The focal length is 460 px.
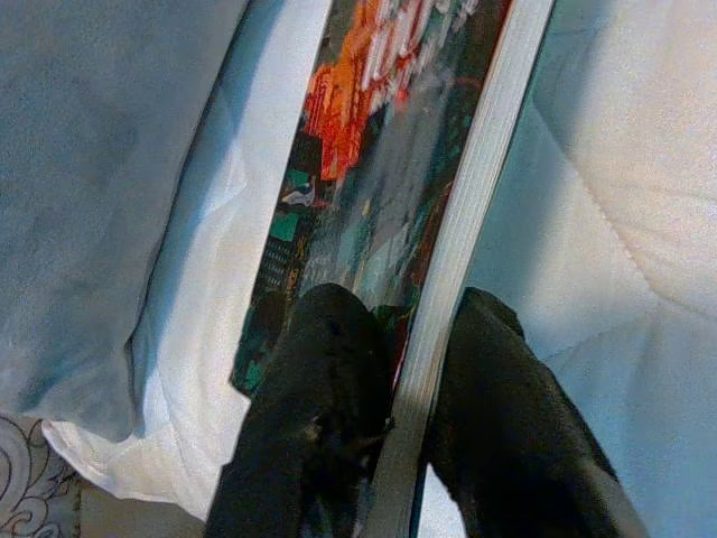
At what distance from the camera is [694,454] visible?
12.2cm

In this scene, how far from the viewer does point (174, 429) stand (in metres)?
0.24

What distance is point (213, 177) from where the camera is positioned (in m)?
0.26

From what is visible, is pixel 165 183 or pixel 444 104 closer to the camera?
pixel 444 104

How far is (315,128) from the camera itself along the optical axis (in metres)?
0.20

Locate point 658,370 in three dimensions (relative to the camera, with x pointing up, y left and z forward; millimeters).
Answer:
(-30, -86, 130)

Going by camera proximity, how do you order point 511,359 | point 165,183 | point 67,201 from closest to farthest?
point 511,359 → point 67,201 → point 165,183

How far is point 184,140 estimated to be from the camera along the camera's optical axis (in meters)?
0.23

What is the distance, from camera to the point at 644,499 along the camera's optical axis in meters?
0.12

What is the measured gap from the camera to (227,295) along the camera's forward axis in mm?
234

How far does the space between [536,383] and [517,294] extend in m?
0.09

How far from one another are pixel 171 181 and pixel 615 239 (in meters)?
0.21

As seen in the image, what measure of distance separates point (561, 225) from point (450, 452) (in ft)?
0.36

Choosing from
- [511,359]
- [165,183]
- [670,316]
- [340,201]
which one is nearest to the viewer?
[511,359]

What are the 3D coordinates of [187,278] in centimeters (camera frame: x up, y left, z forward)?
(-0.7, 9.4, 25.3)

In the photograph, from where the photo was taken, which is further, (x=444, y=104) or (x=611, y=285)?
(x=611, y=285)

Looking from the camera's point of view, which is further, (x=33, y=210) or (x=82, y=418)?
(x=82, y=418)

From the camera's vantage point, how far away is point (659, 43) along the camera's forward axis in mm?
151

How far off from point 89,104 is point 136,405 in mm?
159

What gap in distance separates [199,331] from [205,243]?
0.05 meters

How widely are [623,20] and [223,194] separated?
7.74 inches

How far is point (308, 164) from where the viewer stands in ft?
0.64

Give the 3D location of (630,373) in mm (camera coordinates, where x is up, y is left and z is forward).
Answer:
(-32, -80, 133)
